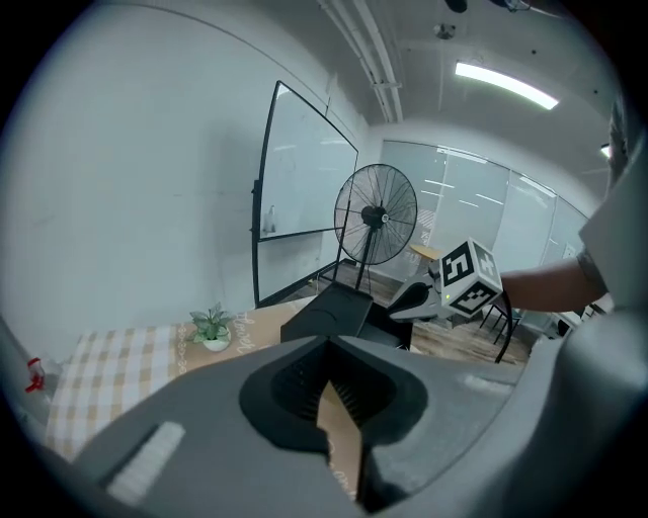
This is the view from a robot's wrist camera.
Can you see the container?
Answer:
Yes.
